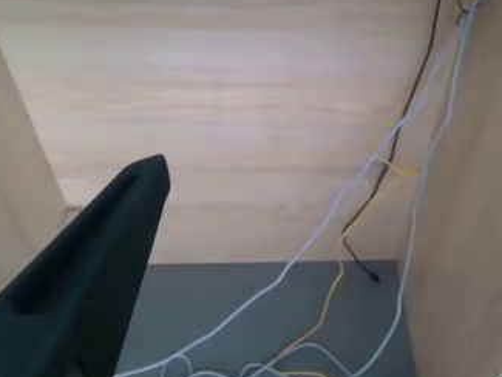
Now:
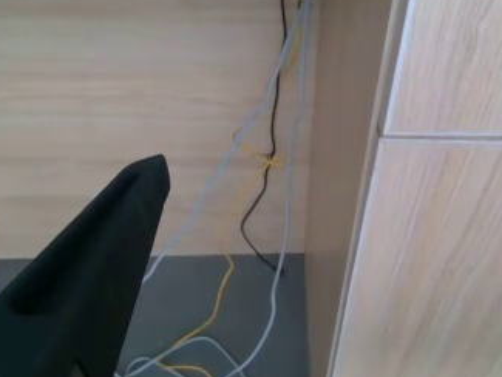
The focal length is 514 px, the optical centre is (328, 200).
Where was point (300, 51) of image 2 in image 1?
[445, 64]
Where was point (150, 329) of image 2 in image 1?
[257, 336]
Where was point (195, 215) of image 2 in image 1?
[300, 222]
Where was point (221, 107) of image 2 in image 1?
[354, 117]
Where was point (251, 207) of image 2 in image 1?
[357, 215]
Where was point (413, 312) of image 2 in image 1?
out of view
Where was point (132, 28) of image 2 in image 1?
[287, 40]
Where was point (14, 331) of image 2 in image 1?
on the gripper
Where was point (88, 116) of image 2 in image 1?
[221, 125]
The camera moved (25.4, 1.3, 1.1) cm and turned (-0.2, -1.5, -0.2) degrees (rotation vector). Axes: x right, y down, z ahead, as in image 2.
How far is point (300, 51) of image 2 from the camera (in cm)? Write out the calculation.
In image 1: (445, 64)
Lens distortion: small
With the camera's turn undone = (445, 64) rotated by (0.2, 1.5, 0.2) degrees = (460, 62)
Parallax in x = 460 - 300 = 160 px
Pixels from centre = 460 - 328 = 132 px
Depth = (focal length * move right - pixels from centre * move ahead) / parallax = (514 * 25.4 - 132 * 1.1) / 160 = (13055.6 - 145.2) / 160 = 12910.4 / 160 = 80.7 cm
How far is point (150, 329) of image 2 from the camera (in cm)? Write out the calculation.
In image 1: (257, 336)
Lens distortion: small
With the camera's turn undone = (257, 336) rotated by (0.2, 1.5, 0.2) degrees = (270, 333)
Parallax in x = 270 - 150 = 120 px
Pixels from centre = 270 - 328 = -58 px
Depth = (focal length * move right - pixels from centre * move ahead) / parallax = (514 * 25.4 - (-58) * 1.1) / 120 = (13055.6 - (-63.8)) / 120 = 13119.4 / 120 = 109.3 cm
